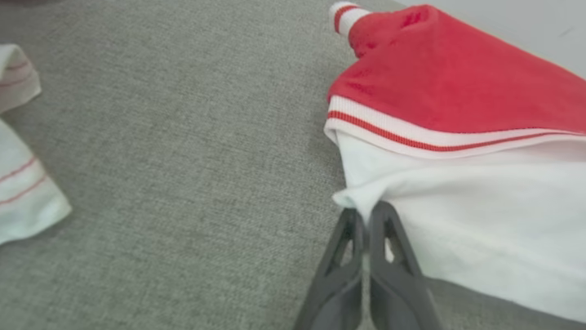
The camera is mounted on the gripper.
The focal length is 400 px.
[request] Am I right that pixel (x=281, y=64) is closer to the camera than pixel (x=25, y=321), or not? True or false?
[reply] false
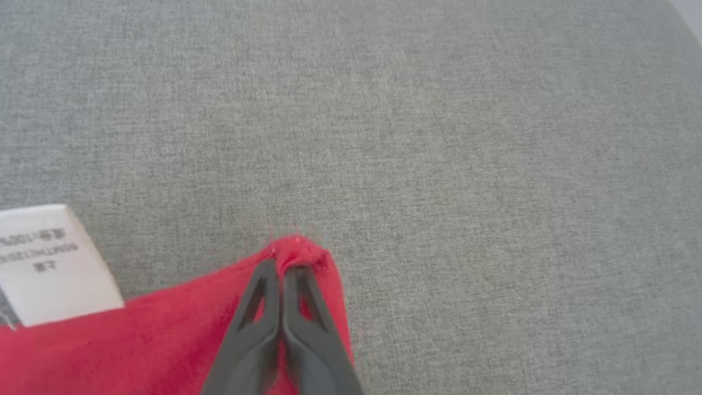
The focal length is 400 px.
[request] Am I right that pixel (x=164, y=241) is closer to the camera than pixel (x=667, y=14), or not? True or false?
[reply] true
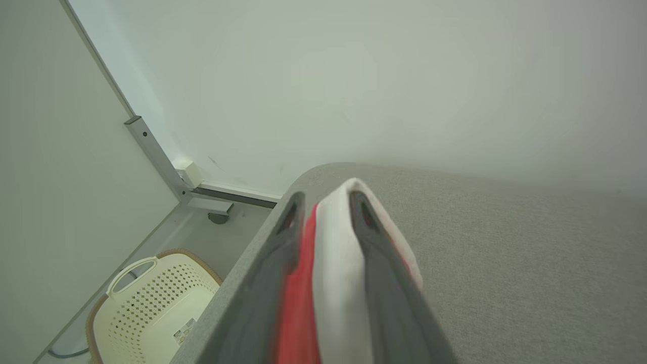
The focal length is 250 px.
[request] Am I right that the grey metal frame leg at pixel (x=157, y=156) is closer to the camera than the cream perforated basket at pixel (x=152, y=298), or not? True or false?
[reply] false
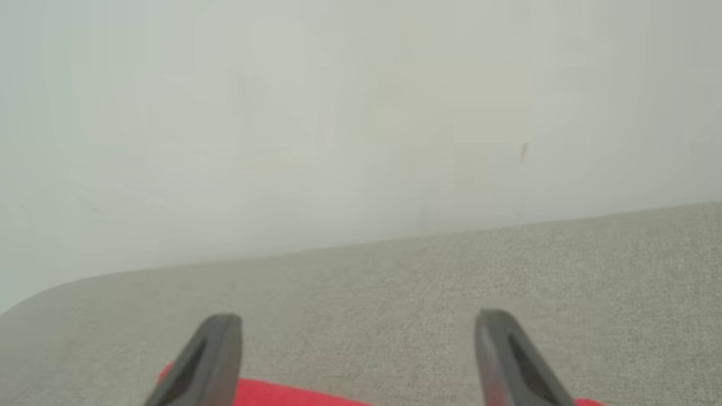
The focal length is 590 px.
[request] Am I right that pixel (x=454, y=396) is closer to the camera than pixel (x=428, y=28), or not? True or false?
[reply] true
